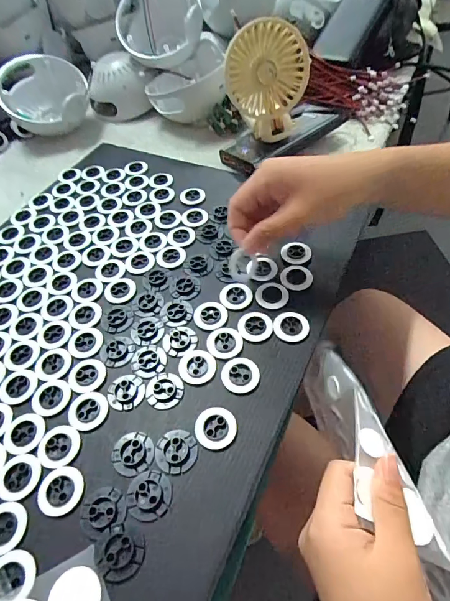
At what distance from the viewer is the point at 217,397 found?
271 mm

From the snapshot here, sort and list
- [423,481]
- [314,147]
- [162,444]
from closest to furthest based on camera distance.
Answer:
[162,444], [423,481], [314,147]

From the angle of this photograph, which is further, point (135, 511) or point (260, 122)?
point (260, 122)

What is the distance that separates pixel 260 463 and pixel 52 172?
42.0 centimetres

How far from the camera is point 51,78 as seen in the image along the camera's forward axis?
50.0cm

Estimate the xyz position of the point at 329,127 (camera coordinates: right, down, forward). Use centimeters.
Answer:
(13.3, -22.1, 47.6)

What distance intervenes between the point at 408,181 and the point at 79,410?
0.991 ft

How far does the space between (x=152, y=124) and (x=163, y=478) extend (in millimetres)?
465

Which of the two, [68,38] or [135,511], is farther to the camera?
[68,38]

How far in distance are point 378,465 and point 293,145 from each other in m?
0.369

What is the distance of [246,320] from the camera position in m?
0.308

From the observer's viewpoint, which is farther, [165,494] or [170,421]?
[170,421]

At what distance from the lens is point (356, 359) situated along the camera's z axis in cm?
66.4

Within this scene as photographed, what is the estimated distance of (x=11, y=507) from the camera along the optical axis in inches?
9.16

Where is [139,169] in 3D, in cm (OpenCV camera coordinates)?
(-10.4, -15.9, 45.3)

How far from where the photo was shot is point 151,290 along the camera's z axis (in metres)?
0.337

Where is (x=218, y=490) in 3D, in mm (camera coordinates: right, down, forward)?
(-4, 120, 236)

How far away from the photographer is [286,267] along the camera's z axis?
0.347 metres

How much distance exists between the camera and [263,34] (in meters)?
0.376

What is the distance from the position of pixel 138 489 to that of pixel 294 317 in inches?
6.68

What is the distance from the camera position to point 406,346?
25.20 inches

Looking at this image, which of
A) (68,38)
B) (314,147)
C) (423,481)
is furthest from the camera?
(68,38)

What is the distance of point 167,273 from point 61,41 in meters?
0.492
